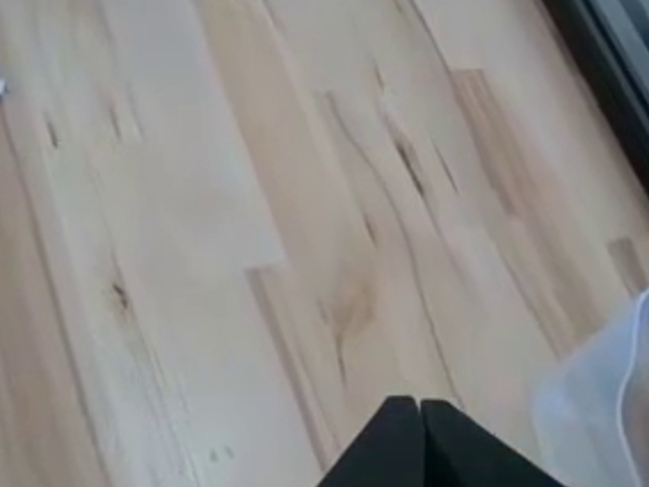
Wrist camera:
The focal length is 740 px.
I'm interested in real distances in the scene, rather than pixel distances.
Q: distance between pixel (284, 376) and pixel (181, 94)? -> Close to 14.0 centimeters.
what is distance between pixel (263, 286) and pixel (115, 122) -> About 9.7 centimeters, straight-line.
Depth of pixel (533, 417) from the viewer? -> Looks like 33.0 centimeters.
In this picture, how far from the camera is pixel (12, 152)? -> The camera is 30.8 centimeters from pixel (12, 152).
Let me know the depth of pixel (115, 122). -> About 33.1 centimeters.
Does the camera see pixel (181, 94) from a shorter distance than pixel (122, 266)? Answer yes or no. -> No.
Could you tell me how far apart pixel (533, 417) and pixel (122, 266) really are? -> The distance is about 19.1 centimeters.
